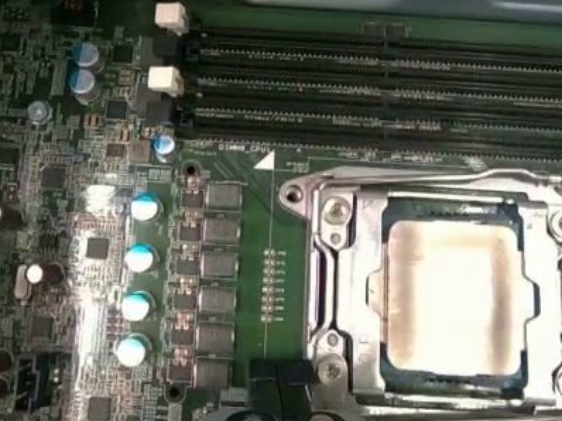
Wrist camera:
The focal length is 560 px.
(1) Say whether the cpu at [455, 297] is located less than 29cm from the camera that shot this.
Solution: Yes.
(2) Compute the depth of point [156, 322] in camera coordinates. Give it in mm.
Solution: Looks like 169mm.
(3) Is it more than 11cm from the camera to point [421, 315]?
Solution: Yes.
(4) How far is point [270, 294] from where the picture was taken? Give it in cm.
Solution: Around 17.2cm.
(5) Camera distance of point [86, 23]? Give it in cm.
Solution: 17.8cm or so.
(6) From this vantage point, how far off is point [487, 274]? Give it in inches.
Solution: Close to 6.7in.
